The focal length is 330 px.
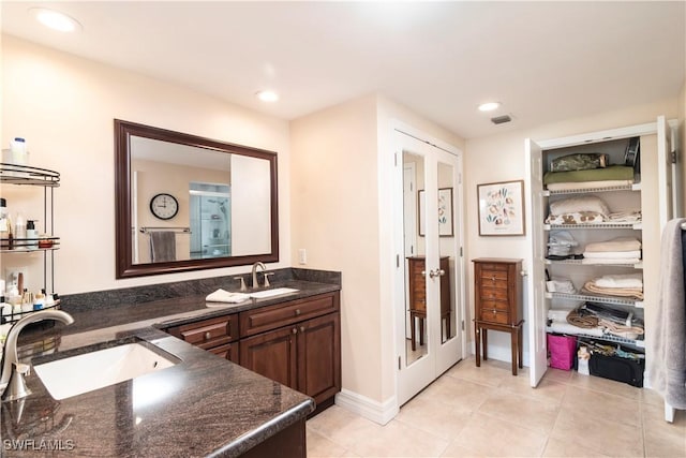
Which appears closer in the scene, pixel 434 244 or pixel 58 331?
pixel 58 331

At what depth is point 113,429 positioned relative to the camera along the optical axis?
74 cm

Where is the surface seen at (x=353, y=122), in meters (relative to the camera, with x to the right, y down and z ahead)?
(0.08, -0.79, 2.49)

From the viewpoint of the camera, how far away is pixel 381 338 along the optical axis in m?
2.36

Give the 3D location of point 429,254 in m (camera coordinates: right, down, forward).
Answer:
(0.75, 0.22, 2.91)

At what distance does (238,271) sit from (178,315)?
86 centimetres

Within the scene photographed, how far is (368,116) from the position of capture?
2398 millimetres

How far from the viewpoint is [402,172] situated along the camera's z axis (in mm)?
2594

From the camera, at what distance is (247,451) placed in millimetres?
731

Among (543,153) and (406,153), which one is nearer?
(406,153)

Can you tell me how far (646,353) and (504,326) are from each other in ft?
3.43

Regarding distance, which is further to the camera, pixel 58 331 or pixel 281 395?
pixel 58 331

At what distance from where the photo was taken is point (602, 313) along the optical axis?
118 inches

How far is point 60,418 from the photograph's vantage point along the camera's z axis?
0.79 meters

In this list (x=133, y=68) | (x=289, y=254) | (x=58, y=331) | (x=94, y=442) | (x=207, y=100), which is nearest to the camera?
(x=94, y=442)

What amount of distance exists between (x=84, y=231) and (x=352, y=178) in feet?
5.56

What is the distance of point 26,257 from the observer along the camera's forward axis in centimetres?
169

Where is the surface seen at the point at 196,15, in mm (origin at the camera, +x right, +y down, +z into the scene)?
(-671, -978, 1527)

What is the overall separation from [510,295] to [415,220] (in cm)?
120

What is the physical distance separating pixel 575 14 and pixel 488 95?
936 mm

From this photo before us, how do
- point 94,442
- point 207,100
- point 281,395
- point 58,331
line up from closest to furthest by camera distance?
1. point 94,442
2. point 281,395
3. point 58,331
4. point 207,100

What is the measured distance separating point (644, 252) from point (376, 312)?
7.44 ft

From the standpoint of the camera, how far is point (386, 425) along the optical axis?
2.29 metres
